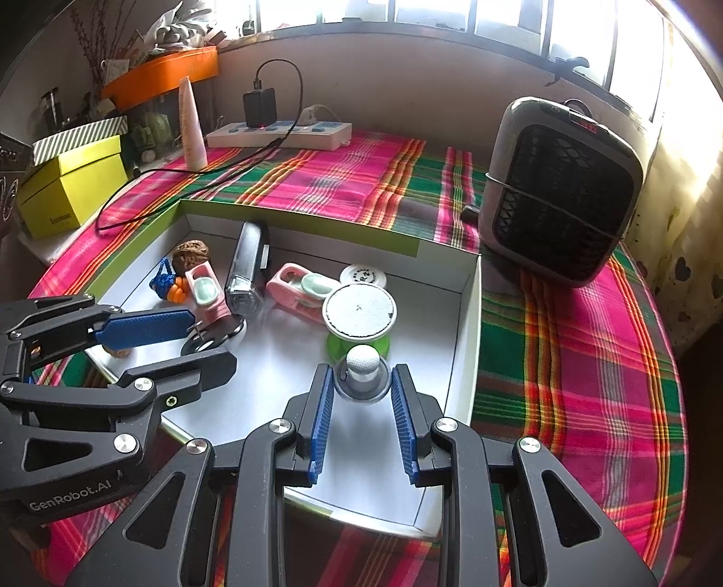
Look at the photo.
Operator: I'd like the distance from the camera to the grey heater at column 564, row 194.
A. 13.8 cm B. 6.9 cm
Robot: A. 13.8 cm
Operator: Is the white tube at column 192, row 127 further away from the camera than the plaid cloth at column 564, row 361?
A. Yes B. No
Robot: A. Yes
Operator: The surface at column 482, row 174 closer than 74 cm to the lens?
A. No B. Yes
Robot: B. Yes
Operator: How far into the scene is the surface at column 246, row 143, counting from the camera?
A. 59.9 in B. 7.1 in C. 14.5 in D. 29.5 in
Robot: C. 14.5 in
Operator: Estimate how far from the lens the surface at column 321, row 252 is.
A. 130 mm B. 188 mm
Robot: B. 188 mm
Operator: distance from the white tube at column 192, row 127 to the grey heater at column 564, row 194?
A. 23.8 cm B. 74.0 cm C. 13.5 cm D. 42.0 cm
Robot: D. 42.0 cm
